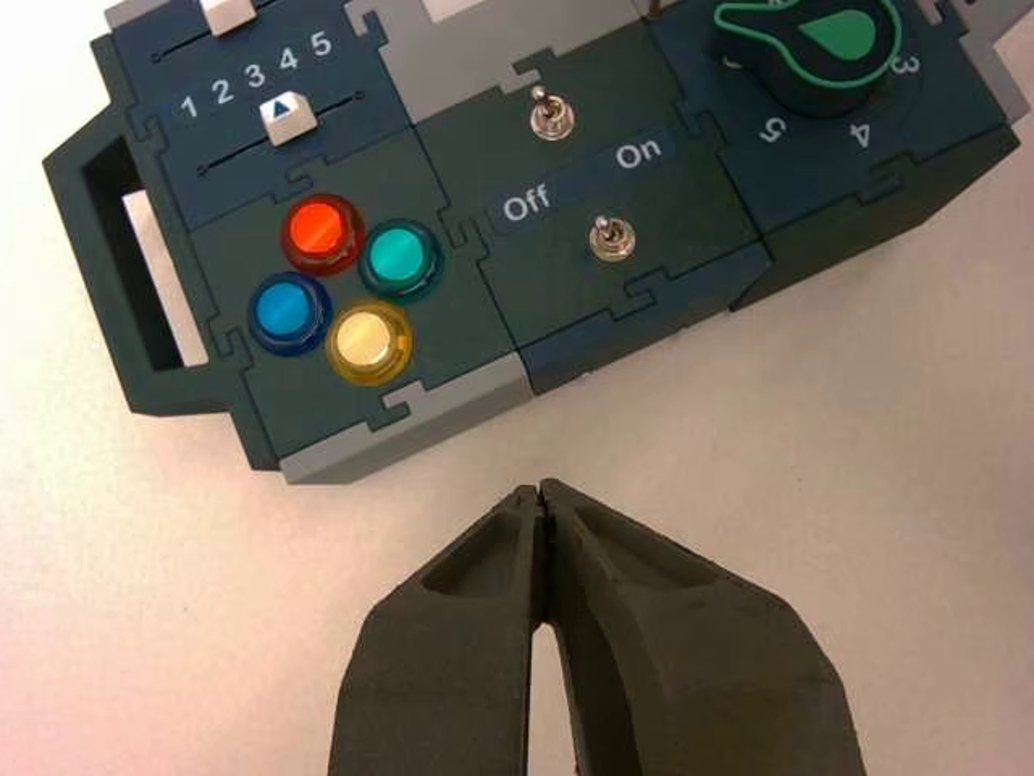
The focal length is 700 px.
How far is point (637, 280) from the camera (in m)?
0.258
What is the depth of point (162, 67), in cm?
28.6
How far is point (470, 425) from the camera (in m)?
0.324
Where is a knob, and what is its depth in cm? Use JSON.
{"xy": [815, 47], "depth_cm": 24.0}
